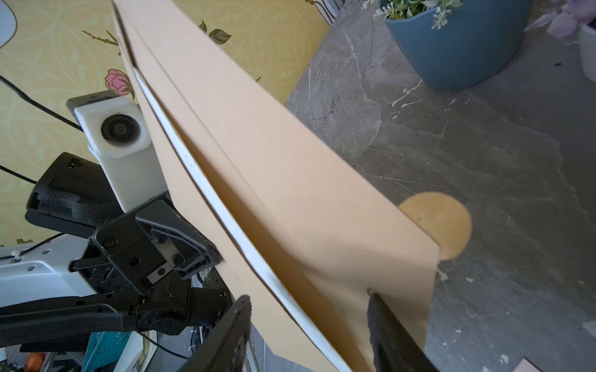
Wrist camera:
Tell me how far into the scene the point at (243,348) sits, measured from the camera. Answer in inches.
3.3 in
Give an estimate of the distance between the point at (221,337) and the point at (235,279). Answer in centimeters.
10.3 cm
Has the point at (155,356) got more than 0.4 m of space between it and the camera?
yes
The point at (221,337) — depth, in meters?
0.068 m
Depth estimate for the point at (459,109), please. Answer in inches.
10.3 in
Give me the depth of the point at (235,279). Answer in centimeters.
16.5 cm
